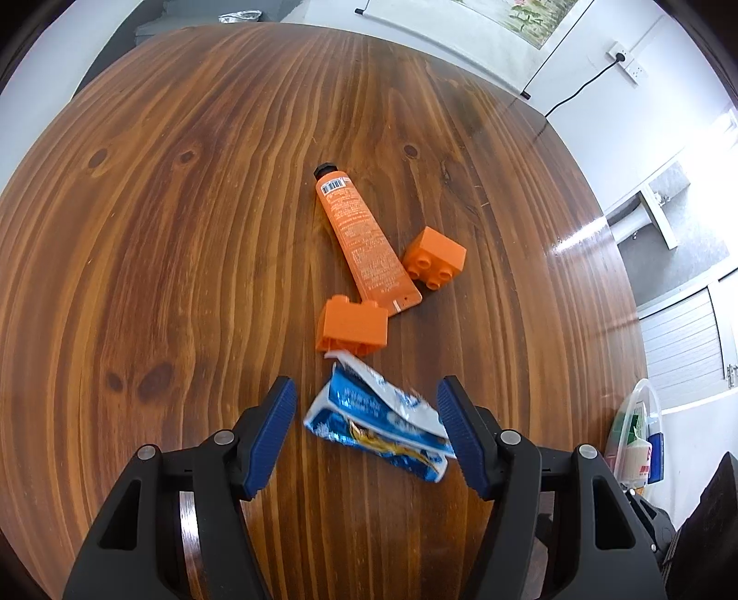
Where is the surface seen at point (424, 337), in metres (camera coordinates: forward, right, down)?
(0.180, 0.039, 0.019)

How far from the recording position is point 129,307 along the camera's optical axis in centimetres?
13.0

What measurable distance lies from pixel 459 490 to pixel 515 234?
0.233 m

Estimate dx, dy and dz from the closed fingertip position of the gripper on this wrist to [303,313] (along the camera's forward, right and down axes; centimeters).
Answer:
(3.2, -3.4, -3.2)

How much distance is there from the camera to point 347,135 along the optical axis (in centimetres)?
22.7

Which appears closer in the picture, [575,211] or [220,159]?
[220,159]

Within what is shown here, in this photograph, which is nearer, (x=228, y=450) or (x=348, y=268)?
(x=228, y=450)

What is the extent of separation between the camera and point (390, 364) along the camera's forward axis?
6.57 inches

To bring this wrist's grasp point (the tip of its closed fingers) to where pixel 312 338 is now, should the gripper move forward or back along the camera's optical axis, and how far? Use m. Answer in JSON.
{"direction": "forward", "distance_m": 0.028}

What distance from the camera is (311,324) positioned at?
0.162m

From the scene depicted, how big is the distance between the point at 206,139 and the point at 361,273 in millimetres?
183

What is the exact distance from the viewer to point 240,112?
204mm

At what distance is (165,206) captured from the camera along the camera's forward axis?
156 mm

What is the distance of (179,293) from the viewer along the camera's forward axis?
143 millimetres

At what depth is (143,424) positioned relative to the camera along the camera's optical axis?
11.3 cm

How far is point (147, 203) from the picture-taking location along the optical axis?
0.152m

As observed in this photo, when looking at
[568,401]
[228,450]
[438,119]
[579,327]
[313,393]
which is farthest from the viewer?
[438,119]

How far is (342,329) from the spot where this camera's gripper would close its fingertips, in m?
0.027

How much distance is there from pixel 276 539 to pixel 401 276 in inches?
6.85

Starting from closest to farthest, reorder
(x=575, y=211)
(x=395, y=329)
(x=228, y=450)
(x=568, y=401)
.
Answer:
(x=228, y=450) → (x=395, y=329) → (x=568, y=401) → (x=575, y=211)

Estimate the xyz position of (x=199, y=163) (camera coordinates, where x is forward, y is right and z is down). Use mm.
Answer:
(175, -129, -114)

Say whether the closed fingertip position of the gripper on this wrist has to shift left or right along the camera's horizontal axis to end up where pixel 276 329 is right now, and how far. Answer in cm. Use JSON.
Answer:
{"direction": "left", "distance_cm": 4.8}

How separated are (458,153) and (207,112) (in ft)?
0.875

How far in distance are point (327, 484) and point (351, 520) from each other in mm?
27

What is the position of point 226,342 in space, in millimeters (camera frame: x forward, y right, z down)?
(144, -76, 19)

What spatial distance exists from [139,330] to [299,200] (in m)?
0.137

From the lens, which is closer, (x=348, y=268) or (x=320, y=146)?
(x=348, y=268)
